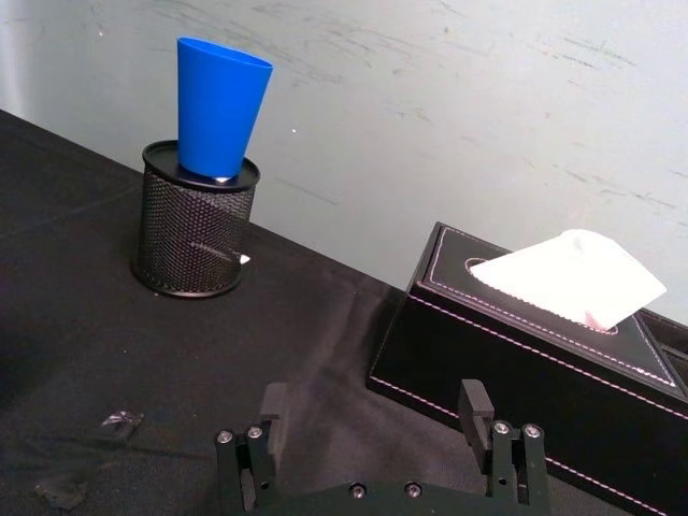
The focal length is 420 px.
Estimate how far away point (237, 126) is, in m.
0.285
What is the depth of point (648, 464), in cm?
26.4
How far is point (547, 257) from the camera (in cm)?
29.4
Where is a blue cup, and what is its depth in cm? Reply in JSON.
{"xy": [223, 81], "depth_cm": 26.3}
